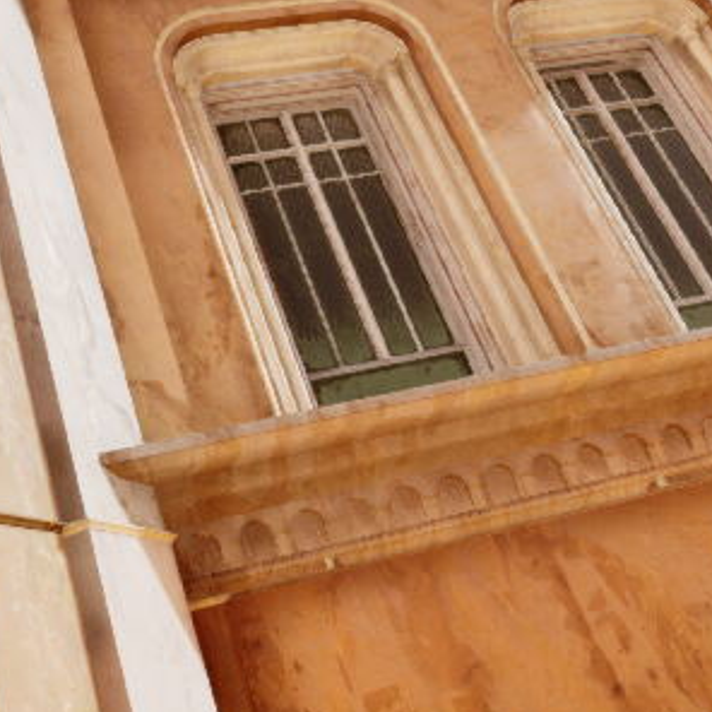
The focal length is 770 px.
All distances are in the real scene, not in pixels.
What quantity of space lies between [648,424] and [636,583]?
0.79 meters

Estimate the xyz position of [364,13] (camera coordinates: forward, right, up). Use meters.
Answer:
(5.44, -0.02, 2.10)

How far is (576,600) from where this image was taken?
12.2 ft

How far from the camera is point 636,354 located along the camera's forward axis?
379 centimetres

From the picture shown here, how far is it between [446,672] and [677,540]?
141 centimetres

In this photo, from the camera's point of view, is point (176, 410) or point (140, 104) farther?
point (140, 104)

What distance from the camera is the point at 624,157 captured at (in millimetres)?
5968

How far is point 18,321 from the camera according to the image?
9.64ft

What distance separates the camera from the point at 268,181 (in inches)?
200

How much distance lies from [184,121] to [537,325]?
2.27 m

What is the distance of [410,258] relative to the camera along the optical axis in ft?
16.5

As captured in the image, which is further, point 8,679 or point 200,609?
point 200,609

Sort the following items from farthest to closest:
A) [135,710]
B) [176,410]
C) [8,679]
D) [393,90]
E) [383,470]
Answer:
[393,90] > [383,470] > [176,410] > [135,710] > [8,679]

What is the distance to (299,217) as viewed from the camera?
5.00 m

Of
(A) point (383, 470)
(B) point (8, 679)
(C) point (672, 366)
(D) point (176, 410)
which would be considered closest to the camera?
(B) point (8, 679)

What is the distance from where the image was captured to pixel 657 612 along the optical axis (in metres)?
3.79

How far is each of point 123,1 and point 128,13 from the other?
0.35 feet

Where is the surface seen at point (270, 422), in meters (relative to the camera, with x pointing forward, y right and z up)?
(3.10, -0.35, -0.27)

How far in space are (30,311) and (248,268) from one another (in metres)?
1.54

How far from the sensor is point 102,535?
2587mm

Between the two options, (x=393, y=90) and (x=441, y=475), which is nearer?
(x=441, y=475)

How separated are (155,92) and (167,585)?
119 inches

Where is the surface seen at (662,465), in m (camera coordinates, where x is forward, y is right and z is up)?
(4.07, 1.44, -0.57)
